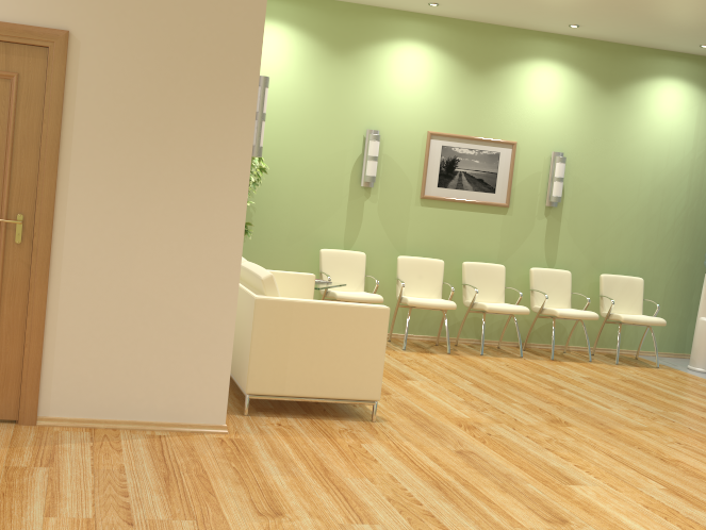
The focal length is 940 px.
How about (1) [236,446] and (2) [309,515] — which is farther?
(1) [236,446]

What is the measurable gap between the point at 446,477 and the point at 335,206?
16.4 feet

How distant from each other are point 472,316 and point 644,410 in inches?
114

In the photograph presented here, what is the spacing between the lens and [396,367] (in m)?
8.15

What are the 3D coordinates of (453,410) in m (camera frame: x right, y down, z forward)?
(0.70, 1.02, 6.67)

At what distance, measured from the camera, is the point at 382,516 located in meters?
4.23

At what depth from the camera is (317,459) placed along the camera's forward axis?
5.03 metres

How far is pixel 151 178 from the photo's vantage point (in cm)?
508

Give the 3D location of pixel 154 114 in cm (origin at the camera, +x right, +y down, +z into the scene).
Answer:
(-107, -82, 505)

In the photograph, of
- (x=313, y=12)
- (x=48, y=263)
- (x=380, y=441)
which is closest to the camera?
(x=48, y=263)

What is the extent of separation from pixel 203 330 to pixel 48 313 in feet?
2.78

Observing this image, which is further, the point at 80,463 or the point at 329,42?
the point at 329,42

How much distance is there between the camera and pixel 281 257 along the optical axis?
951cm

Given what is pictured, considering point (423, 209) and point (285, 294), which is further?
point (423, 209)

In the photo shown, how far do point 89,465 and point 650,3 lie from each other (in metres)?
6.40

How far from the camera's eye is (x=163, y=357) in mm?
5186

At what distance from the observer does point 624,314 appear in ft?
33.7

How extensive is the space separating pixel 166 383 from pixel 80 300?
26.2 inches

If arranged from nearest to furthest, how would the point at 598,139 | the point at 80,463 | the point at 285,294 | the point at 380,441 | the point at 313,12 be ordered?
1. the point at 80,463
2. the point at 380,441
3. the point at 285,294
4. the point at 313,12
5. the point at 598,139

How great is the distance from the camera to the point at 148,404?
17.0 ft

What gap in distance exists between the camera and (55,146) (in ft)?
16.1

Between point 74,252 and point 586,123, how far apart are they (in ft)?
22.3

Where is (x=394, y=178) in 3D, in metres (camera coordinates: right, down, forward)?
(0.42, -0.89, 9.76)
